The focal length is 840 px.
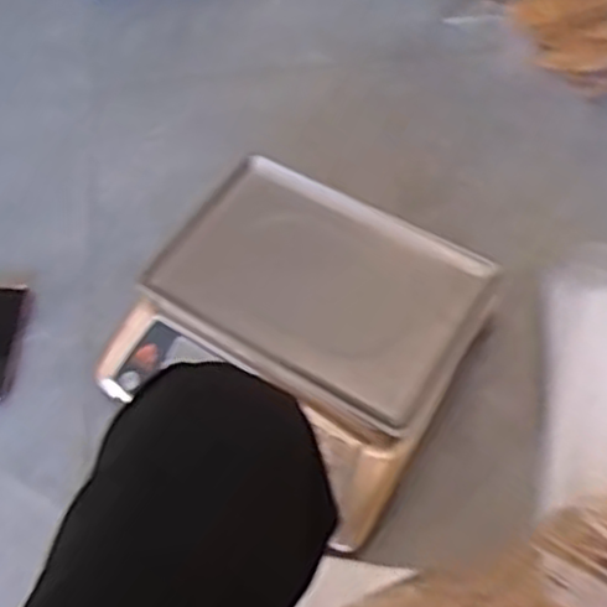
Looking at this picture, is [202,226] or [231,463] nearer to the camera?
[231,463]

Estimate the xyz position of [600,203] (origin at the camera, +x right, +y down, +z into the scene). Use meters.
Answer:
(0.361, -0.129, 1.094)

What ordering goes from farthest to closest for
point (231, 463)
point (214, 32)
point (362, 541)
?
point (214, 32)
point (362, 541)
point (231, 463)

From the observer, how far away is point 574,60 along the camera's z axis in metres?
1.196

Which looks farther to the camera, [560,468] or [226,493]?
[560,468]

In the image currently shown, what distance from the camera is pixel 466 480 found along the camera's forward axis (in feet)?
2.976

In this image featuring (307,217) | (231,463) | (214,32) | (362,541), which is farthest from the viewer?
(214,32)

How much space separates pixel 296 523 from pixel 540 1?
99.8 centimetres

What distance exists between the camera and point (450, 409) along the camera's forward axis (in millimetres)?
954

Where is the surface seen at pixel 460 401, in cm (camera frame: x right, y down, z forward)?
(16.4, 10.1, 96.1)

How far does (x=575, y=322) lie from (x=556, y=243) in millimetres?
137

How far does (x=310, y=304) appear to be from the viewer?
2.974 feet

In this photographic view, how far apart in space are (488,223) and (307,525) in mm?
664

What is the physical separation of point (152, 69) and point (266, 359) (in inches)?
22.58

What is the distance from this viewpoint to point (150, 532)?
1.534ft

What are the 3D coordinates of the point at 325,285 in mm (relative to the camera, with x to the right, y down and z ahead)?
(21, -21, 909)

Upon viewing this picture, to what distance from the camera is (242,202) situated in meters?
0.949

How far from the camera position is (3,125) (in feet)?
3.915

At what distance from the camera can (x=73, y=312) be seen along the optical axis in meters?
0.993

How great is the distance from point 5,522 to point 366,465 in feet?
1.216

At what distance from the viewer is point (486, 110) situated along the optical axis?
1.208m

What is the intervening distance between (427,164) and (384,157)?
0.190ft
